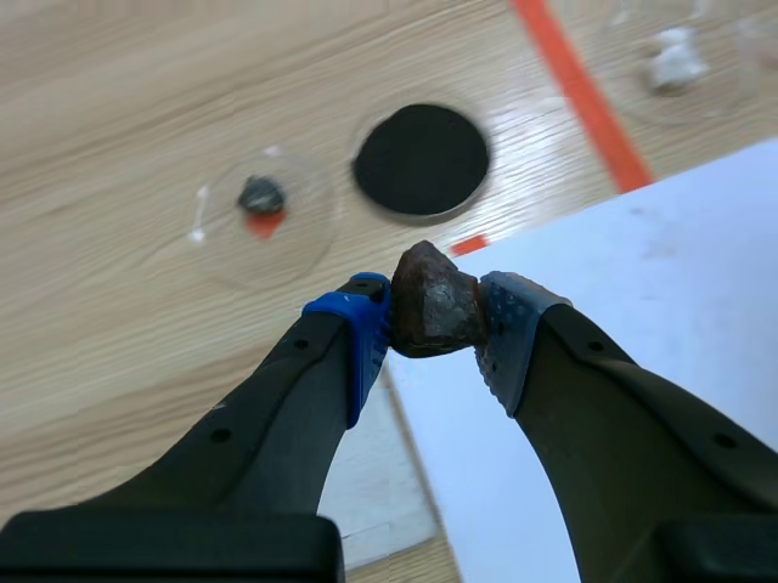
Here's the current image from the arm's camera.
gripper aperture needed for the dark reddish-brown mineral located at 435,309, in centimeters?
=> 2.5 cm
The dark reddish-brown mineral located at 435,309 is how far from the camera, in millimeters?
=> 127 mm
